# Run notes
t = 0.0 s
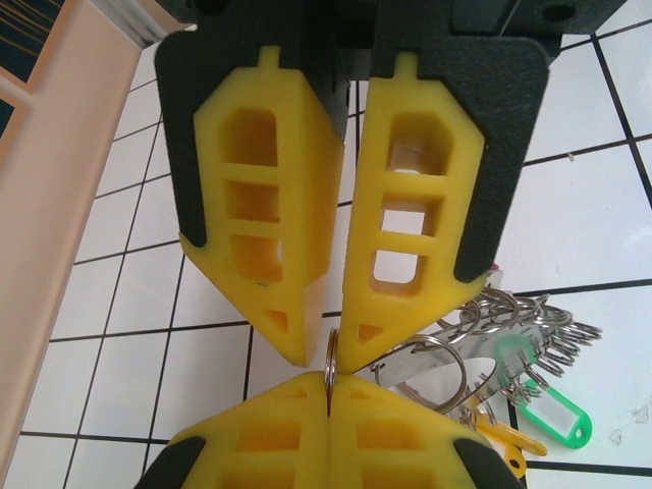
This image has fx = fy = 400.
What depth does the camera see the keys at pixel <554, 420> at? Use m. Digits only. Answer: 0.228
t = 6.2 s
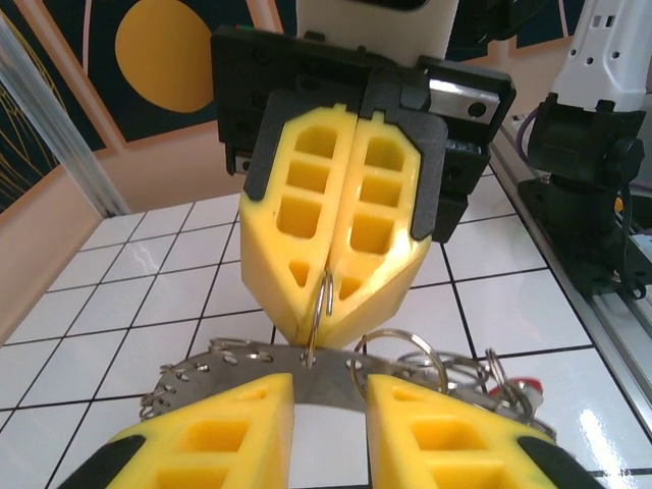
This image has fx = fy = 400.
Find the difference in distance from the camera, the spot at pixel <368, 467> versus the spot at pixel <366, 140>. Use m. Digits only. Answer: 0.200
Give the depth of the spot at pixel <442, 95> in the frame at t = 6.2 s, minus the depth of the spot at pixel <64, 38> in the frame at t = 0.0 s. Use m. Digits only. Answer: -0.473
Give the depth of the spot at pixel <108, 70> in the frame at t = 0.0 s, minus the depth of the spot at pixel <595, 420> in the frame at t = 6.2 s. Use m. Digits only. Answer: 0.370
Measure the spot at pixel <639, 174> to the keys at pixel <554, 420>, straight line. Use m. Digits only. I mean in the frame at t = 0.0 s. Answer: 0.167
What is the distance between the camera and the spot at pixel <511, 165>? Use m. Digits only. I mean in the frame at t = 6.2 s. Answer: 0.582
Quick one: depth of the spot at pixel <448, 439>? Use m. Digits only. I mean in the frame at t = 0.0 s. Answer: 0.063
